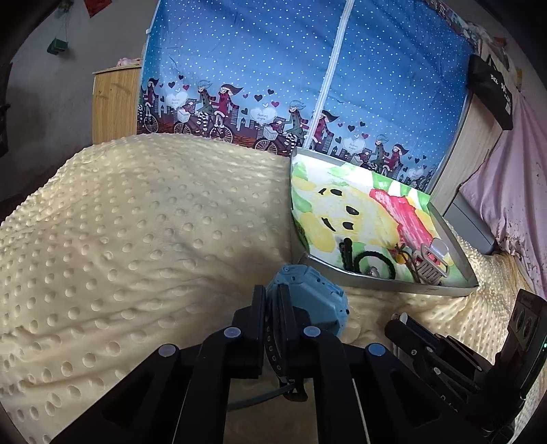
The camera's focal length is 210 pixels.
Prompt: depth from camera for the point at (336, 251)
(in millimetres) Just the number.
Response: 233

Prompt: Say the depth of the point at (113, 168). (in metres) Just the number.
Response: 0.230

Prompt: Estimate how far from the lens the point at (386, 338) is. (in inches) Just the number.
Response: 6.2

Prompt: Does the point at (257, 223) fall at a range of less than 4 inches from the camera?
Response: no

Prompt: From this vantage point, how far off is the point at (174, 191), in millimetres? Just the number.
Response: 226

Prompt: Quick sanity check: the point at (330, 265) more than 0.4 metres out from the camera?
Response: no

